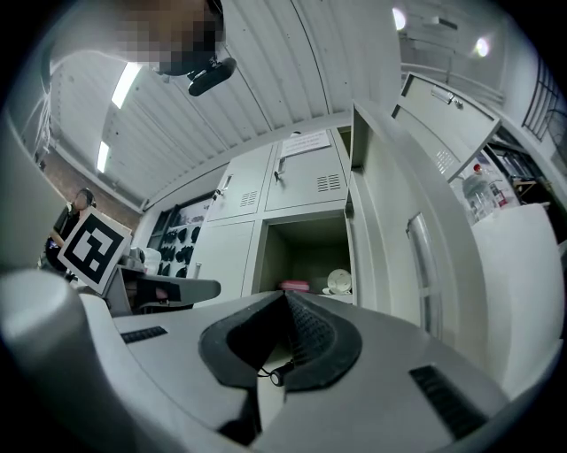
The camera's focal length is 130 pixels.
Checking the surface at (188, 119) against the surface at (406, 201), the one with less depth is the surface at (406, 201).
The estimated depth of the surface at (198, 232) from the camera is 1.847m.
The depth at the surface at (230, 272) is 0.369m.
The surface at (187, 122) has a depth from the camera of 1.321m.
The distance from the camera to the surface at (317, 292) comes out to 0.609m.
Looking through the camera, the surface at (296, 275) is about 0.687m away.
